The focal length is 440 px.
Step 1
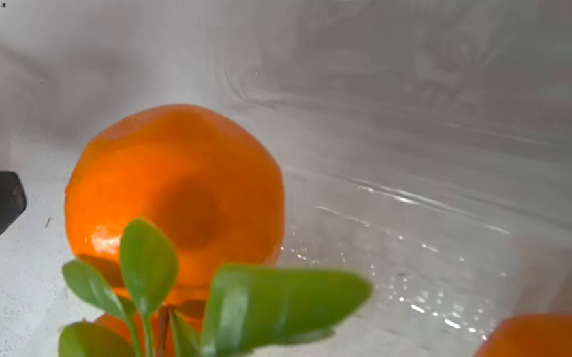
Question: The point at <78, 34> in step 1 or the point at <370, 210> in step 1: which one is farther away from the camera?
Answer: the point at <78, 34> in step 1

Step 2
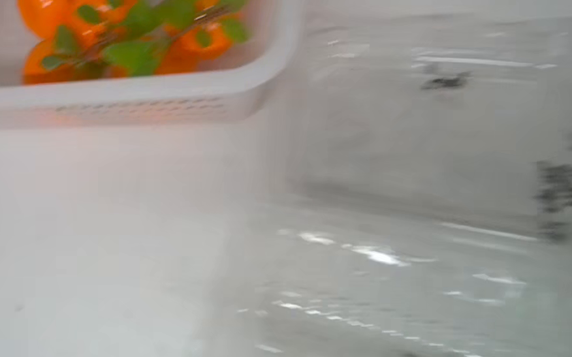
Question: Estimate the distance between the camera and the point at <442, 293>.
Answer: 30.0 centimetres

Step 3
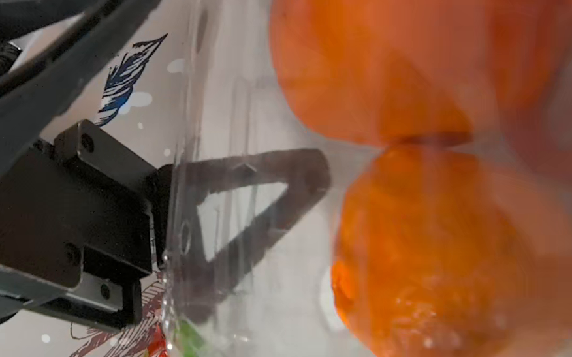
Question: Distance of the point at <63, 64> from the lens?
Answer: 8.1 centimetres

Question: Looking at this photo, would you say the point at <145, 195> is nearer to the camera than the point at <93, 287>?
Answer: no

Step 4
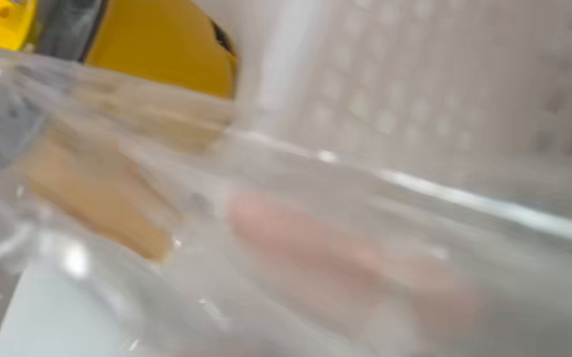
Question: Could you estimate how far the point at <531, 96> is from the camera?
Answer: 21.1 centimetres

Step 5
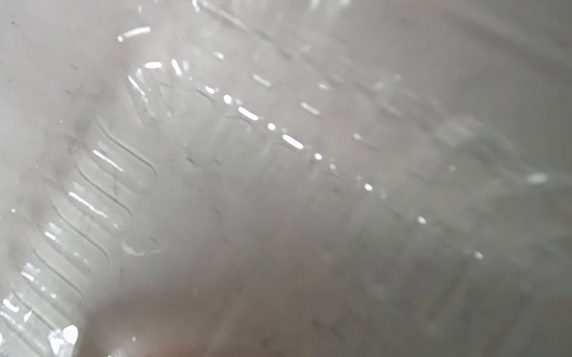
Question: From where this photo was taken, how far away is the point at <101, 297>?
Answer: 10.5 centimetres

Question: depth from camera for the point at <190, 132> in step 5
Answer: 10.7 centimetres

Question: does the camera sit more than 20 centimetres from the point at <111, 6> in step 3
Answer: no

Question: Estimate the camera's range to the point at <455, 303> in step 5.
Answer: 10.8 centimetres

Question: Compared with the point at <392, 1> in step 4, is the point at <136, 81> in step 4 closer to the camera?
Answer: no

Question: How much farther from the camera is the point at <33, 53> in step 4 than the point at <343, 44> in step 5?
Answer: 12.0 centimetres

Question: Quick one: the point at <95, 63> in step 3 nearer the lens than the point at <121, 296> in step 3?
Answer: yes

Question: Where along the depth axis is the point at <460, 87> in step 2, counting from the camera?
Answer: 35.1 centimetres

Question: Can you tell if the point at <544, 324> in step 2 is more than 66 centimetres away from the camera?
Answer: no

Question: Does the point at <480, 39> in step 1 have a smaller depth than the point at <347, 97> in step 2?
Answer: yes

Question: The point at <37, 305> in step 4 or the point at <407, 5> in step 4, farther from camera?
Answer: the point at <37, 305> in step 4

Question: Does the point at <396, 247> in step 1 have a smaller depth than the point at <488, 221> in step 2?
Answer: yes

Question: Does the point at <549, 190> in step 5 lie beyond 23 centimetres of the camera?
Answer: no

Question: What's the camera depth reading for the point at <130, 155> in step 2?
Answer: 34.0 centimetres

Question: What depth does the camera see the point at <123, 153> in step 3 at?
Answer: 17.8 centimetres

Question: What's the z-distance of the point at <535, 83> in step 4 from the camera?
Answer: 21.2 centimetres

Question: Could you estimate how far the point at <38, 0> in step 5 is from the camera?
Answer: 10.5 centimetres

